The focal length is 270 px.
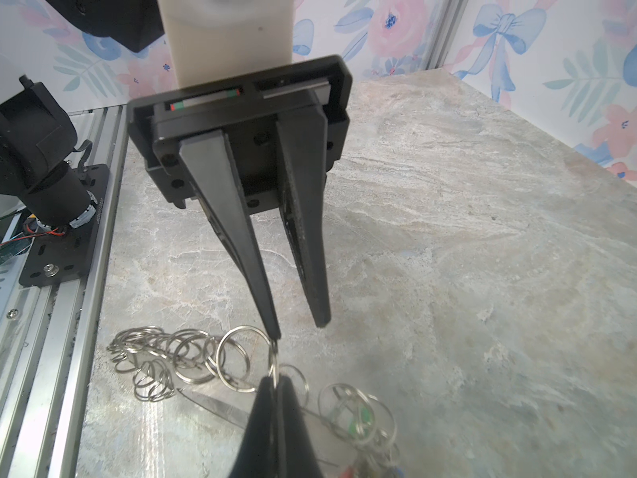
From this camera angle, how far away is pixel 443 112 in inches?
21.81

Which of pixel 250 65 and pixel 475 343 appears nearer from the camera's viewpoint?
pixel 250 65

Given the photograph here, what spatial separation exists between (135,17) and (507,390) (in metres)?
0.37

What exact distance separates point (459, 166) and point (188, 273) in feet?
1.36

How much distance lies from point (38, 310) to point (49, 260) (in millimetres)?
55

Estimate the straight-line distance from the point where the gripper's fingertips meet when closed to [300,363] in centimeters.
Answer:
16.0

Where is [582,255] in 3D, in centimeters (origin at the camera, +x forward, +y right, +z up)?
(35.8, 29.3, -1.8)

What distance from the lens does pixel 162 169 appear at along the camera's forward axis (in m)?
0.12

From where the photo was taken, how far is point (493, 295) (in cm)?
31.2

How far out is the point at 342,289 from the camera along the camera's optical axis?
0.30 meters

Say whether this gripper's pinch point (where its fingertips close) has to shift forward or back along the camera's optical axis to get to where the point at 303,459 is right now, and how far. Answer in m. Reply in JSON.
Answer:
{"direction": "back", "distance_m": 0.032}

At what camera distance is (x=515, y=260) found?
1.128 feet

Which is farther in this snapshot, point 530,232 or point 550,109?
point 550,109

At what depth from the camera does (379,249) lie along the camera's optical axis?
0.33 metres

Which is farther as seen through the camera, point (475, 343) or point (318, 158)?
point (475, 343)

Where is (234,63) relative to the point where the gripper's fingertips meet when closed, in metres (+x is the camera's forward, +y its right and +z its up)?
(0.021, -0.021, 0.123)

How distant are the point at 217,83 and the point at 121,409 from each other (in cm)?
24.8

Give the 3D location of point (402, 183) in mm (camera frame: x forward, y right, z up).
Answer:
(413, 116, 75)

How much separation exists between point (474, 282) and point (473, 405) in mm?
119

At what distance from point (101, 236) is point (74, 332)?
11.5 centimetres

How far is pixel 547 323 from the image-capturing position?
0.30 m

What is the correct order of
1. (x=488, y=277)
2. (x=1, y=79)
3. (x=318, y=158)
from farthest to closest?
(x=488, y=277), (x=1, y=79), (x=318, y=158)

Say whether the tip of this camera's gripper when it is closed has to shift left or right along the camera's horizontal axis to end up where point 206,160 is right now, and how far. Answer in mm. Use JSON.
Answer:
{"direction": "left", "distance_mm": 27}

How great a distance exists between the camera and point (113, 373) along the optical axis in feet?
0.71

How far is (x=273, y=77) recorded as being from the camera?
0.12 metres

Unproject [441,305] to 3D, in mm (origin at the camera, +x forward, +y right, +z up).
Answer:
(297, 121, -63)

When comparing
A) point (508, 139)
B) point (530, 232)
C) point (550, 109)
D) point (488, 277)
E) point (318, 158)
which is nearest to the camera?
point (318, 158)
